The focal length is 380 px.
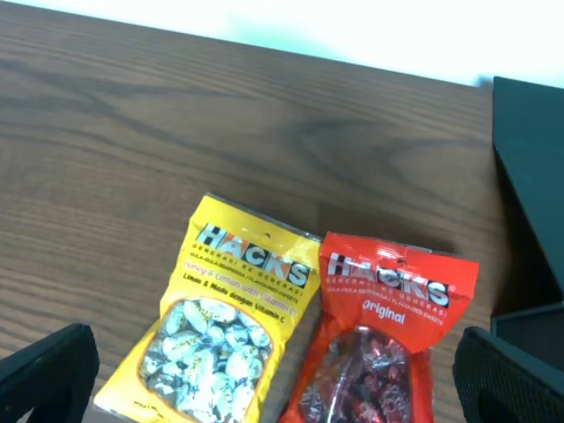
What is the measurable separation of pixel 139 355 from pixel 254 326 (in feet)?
0.268

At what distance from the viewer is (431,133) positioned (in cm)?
36.5

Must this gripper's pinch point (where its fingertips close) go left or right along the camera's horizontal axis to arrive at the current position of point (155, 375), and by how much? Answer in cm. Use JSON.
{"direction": "left", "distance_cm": 8.1}

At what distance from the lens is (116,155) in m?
0.344

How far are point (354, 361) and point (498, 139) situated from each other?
25.3 cm

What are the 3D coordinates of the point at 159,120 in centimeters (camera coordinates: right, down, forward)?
(-11.7, -8.6, 35.9)

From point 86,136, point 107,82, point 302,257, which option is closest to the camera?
point 302,257

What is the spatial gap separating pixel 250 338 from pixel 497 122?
1.003 feet

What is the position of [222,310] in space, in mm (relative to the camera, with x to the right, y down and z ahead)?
(-41, 69, 265)

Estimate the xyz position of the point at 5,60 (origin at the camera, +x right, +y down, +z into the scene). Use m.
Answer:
(-0.283, -0.154, 0.379)

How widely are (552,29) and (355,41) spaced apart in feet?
0.581

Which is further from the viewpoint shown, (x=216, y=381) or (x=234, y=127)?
(x=234, y=127)

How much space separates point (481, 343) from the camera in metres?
0.086

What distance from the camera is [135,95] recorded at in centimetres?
36.8

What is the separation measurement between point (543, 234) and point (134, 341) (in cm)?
30.7

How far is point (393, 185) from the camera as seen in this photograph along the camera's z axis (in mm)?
343

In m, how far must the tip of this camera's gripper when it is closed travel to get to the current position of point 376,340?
0.177

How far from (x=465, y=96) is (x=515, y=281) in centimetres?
18.4

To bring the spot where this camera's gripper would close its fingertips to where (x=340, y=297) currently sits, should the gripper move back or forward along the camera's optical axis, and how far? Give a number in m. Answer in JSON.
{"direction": "forward", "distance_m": 0.174}

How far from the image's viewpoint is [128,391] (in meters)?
0.253

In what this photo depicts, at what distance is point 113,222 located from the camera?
32.1cm

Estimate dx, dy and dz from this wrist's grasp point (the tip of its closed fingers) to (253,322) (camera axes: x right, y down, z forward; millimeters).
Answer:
(-17, 43, 170)

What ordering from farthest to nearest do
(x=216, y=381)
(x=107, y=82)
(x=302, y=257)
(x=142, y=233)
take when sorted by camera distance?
(x=107, y=82) → (x=142, y=233) → (x=302, y=257) → (x=216, y=381)

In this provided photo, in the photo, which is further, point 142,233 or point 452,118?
point 452,118

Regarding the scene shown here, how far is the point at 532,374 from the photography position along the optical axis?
70 mm

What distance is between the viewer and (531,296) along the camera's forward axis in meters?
0.311

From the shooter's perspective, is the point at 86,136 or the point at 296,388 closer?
the point at 296,388
